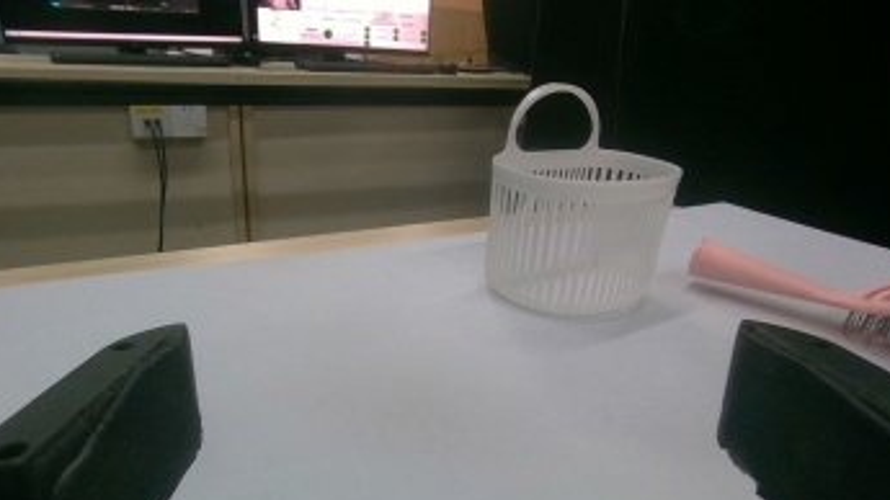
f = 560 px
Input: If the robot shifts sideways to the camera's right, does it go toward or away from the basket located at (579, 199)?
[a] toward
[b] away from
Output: [a] toward
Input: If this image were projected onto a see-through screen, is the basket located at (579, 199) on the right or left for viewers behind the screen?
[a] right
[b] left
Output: [b] left
